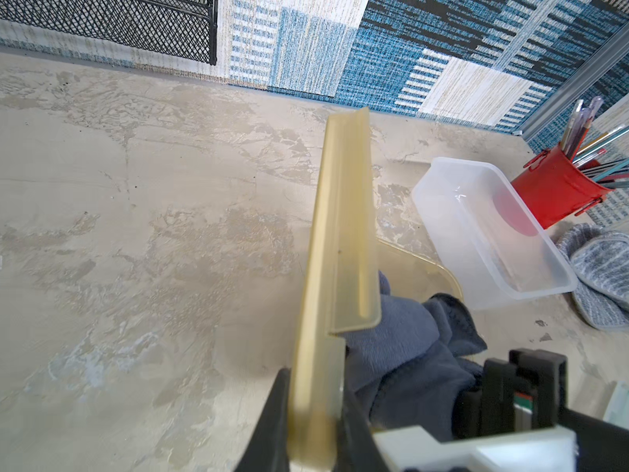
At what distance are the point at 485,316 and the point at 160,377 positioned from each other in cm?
35.6

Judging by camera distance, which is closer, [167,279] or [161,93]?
[167,279]

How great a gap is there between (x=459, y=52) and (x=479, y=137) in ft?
0.601

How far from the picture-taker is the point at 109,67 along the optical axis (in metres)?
0.347

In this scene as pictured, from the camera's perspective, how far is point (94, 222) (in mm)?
241

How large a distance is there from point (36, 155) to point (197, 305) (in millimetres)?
215

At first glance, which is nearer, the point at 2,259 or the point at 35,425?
the point at 35,425

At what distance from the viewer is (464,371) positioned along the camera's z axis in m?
0.171

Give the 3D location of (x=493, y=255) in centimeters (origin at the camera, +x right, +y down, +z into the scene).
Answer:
(26.8, 2.7, 39.9)

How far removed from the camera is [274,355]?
0.232 m

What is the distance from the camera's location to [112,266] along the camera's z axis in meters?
0.227

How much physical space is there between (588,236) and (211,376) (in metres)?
0.641

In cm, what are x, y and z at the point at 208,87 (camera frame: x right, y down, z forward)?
(-15.8, -20.8, 38.9)

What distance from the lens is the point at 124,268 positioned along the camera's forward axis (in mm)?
230

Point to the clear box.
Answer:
(490,228)

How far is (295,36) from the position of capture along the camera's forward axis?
405 mm

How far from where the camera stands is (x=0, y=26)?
1.028ft

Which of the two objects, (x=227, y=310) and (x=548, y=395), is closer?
(x=548, y=395)
